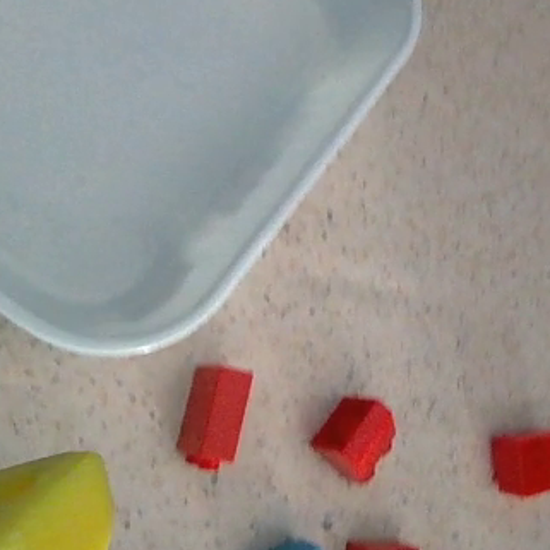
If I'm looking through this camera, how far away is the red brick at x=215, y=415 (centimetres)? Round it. Around 28 centimetres.
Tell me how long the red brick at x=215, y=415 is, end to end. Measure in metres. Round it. 0.04 metres or so.
